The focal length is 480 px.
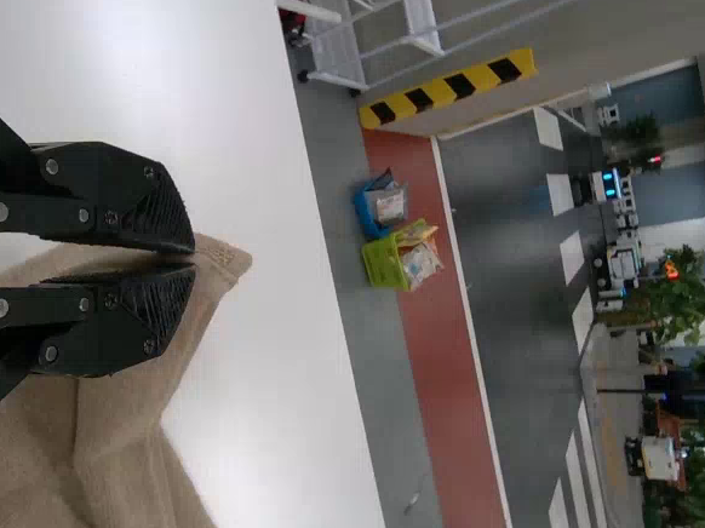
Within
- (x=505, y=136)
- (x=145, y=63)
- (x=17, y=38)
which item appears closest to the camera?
(x=17, y=38)

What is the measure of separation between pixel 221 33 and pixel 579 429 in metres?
6.163

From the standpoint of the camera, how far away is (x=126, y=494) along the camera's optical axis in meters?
0.277

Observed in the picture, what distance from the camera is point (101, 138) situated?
321 millimetres

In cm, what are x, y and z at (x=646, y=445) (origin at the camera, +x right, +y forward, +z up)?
(478.3, 769.2, -295.3)

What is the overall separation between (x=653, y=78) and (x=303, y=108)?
530.29 inches

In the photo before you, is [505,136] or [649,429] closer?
[505,136]

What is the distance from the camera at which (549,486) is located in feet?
13.498

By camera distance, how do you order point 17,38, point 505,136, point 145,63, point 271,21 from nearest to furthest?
point 17,38 < point 145,63 < point 271,21 < point 505,136

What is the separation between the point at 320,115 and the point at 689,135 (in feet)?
43.631

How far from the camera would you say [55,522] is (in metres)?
0.252

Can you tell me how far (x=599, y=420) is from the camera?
6320 mm

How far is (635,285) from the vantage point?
27.712ft

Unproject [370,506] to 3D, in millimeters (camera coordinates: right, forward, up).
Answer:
(19, 508, -260)

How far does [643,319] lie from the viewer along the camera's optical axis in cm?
762.7

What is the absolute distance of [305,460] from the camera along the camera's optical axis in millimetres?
440

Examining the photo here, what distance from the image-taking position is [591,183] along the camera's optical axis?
8.040m

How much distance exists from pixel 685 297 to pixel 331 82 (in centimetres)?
815.6

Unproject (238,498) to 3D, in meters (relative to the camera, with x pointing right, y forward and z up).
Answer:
(-0.090, 0.374, -0.184)

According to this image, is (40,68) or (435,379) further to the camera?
(435,379)

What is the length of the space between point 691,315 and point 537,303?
463.3cm

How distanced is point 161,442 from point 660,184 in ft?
49.200

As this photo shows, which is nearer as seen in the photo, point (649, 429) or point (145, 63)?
point (145, 63)
